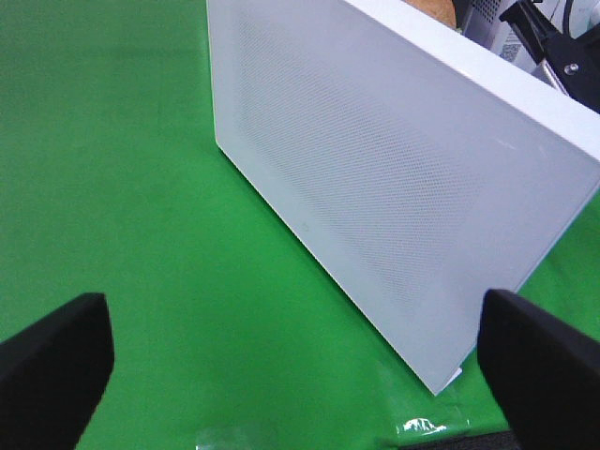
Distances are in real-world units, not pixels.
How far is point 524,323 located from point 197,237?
0.38 metres

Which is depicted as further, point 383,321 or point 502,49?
point 502,49

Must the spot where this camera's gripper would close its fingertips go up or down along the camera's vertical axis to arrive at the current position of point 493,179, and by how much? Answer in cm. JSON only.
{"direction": "up", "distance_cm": 4.3}

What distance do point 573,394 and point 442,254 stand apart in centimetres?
18.8

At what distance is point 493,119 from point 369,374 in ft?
0.81

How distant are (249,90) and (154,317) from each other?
0.21 m

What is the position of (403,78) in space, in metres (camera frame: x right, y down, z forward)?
(0.054, -0.065, 0.238)

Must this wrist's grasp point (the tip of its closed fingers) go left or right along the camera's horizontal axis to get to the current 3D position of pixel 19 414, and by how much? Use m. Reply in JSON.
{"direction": "left", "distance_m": 0.049}

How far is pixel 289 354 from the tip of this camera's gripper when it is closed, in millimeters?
278

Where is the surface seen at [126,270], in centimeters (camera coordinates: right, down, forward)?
(-15.7, 6.0, 42.5)

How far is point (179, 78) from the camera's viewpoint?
624mm

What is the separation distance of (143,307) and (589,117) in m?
0.35

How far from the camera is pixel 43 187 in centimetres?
48.4

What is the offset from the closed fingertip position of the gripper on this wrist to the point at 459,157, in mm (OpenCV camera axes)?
(80, -55, 109)

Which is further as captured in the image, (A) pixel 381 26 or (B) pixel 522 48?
(B) pixel 522 48

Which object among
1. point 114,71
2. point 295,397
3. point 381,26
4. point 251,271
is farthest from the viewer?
point 114,71

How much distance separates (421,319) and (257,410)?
14.3cm

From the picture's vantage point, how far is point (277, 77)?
34.4cm

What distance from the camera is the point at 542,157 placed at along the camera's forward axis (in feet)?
0.63

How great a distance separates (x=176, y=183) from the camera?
49.9 centimetres

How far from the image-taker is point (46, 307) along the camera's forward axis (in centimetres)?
39.7

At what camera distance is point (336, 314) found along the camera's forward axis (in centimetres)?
40.9

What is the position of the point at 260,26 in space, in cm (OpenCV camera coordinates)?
(-2.7, -12.9, 33.6)

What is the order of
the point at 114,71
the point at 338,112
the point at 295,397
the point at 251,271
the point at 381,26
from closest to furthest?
the point at 381,26 → the point at 338,112 → the point at 295,397 → the point at 251,271 → the point at 114,71

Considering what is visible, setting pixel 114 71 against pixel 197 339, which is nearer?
pixel 197 339

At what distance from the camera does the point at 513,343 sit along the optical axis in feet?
0.34

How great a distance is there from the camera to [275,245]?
454mm
